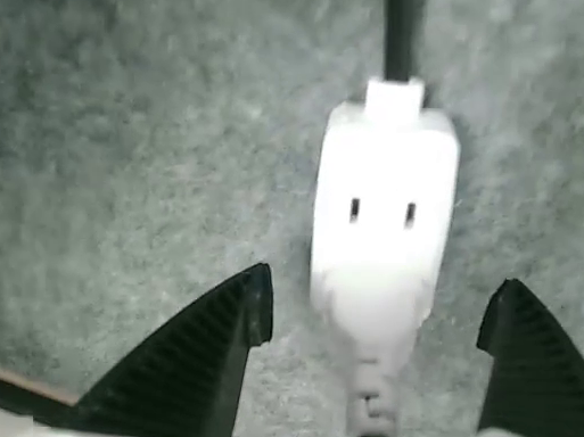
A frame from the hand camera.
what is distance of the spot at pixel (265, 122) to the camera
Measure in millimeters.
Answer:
122 millimeters.
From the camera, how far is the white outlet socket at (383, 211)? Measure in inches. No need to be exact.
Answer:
That's 4 inches.
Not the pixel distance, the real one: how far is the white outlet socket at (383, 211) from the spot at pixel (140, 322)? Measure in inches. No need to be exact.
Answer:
It comes to 4 inches.
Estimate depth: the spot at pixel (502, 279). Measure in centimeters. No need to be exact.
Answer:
14 centimeters, roughly.
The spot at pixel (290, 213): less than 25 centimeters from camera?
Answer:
yes
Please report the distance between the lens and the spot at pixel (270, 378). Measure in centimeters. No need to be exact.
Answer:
17 centimeters or so.
